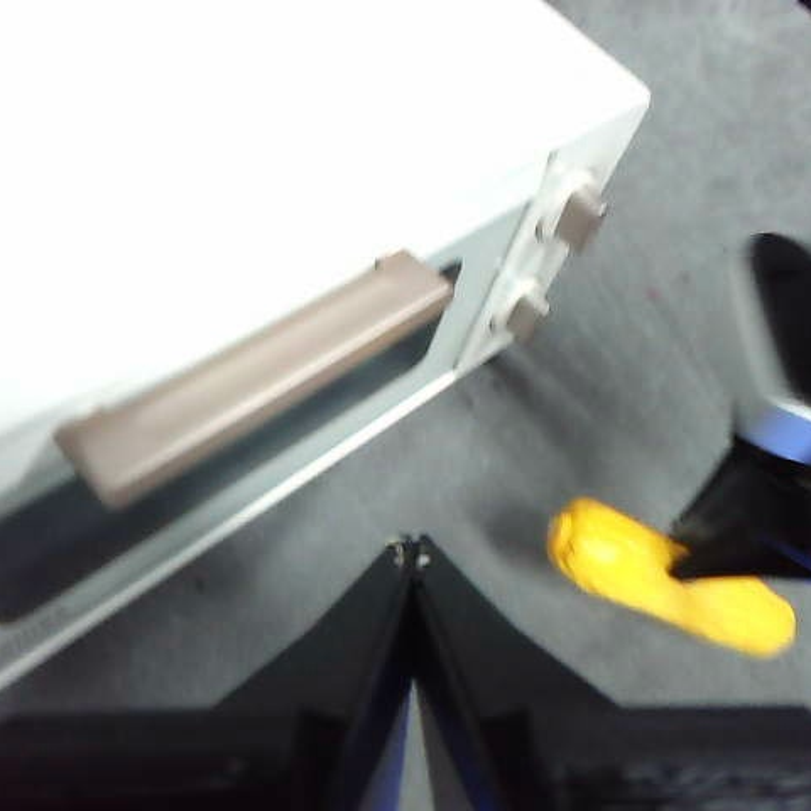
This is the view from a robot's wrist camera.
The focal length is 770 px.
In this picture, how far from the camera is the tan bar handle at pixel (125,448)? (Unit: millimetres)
It's 218 millimetres away.

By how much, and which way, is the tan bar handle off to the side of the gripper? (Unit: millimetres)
82 millimetres left.

